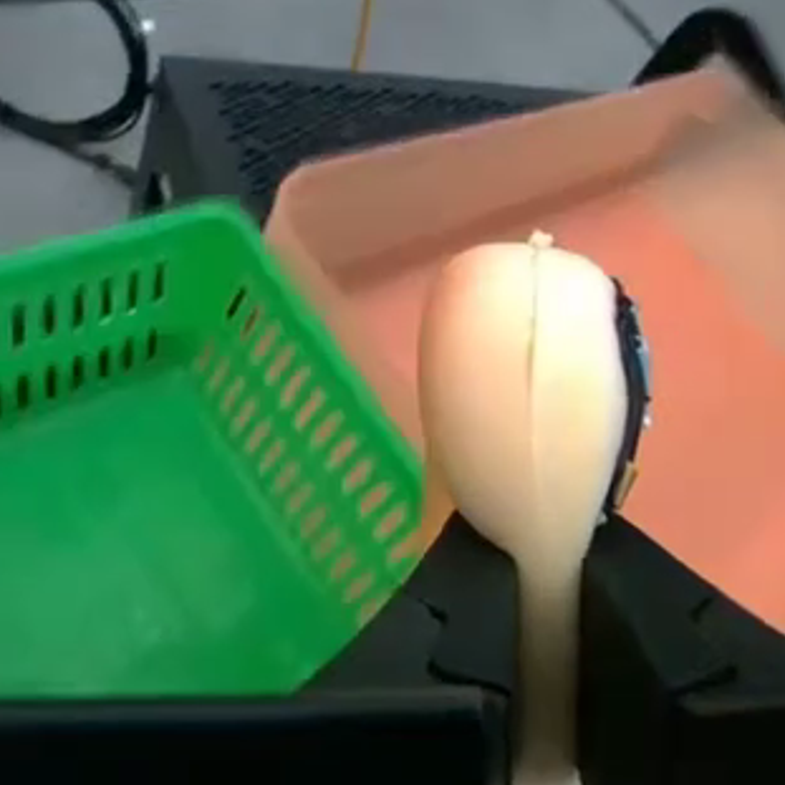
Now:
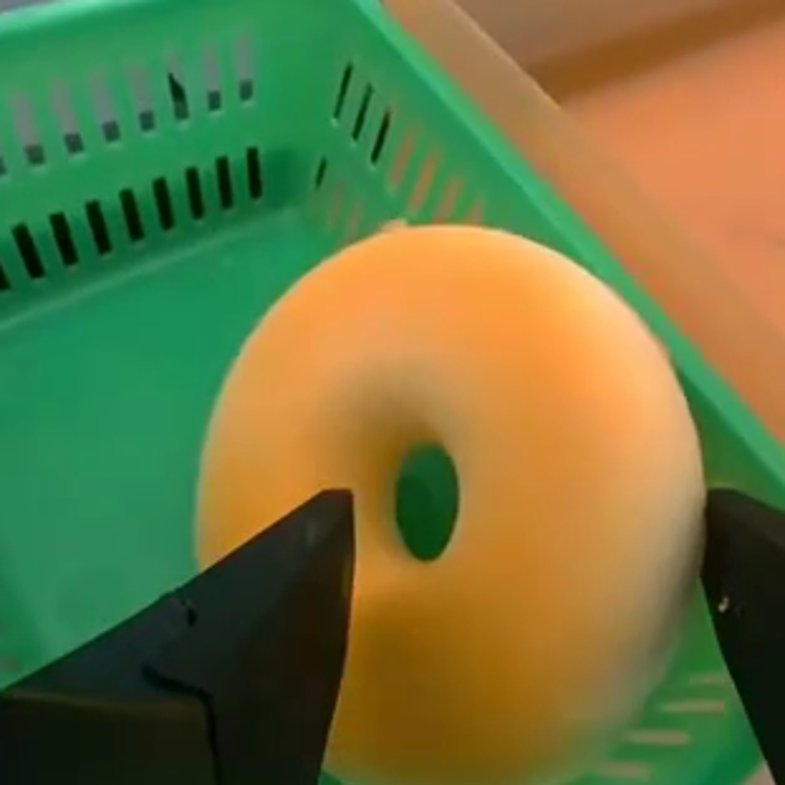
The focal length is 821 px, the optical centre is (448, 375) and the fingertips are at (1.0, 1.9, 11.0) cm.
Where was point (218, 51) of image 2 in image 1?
[143, 272]
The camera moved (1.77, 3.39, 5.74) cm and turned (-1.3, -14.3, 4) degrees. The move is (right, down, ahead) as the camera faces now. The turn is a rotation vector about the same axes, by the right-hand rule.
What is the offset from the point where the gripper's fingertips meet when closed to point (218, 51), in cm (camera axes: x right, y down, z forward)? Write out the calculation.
Match in image 1: (143, 272)
Lens distortion: small
Without the rotation = (143, 272) rotated by (1.3, 14.3, -4) degrees = (353, 273)
Disparity in y = 273 − 51 = 222 px
Pixels from centre = 273 − 375 = -102 px
Depth = (focal length × move down − pixels from centre × move ahead) ÷ disparity = (821 × 3.39 − (-102) × 5.74) ÷ 222 = (2783.19 − (-585.48)) ÷ 222 = 3368.67 ÷ 222 = 15.2 cm
Right of the camera = (x − centre x) × depth ÷ focal length = (218 − 448) × 15.2 ÷ 821 = -4.3 cm
Down from the camera = (y − centre y) × depth ÷ focal length = (51 − 375) × 15.2 ÷ 821 = -6.0 cm
Offset = (right, down, depth) − fingertips = (-4.3, -6.0, 15.2) − (1.0, 1.9, 11.0) = (-5.3, -7.9, 4.2) cm
If I closed now, would that point be between the fingertips? no
